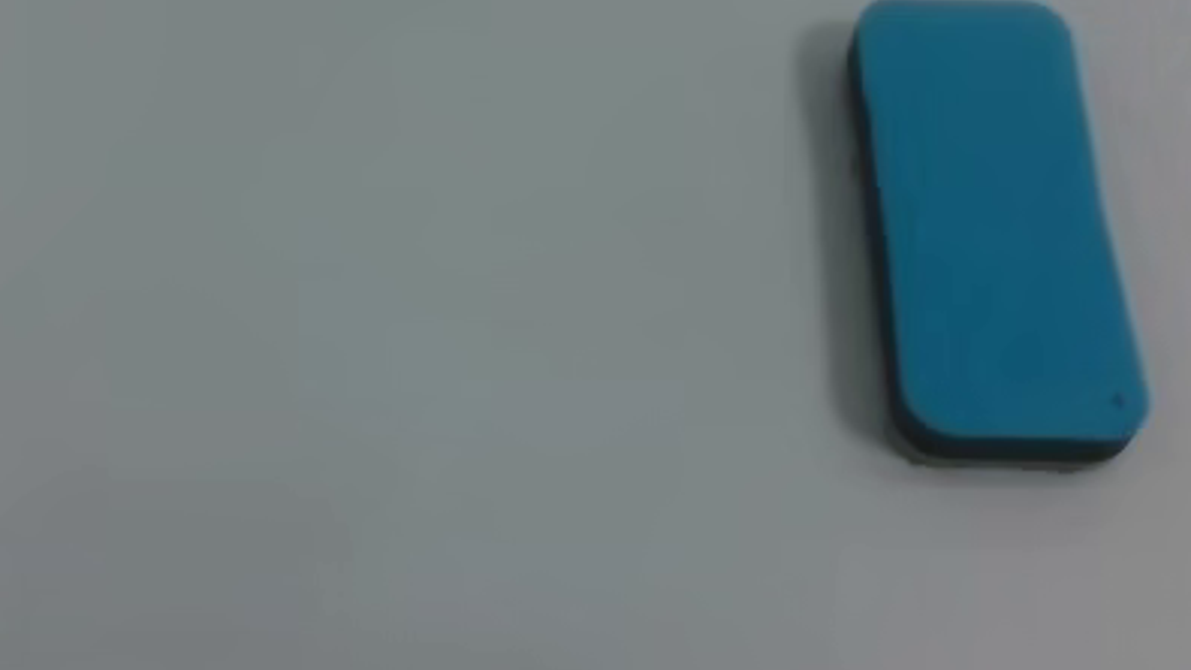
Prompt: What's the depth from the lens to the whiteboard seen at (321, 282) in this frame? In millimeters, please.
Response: around 409 millimeters

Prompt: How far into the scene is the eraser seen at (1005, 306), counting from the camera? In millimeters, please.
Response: around 398 millimeters

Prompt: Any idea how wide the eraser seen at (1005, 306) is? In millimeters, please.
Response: around 52 millimeters

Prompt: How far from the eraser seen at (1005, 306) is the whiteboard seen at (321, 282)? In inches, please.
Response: around 5.9 inches

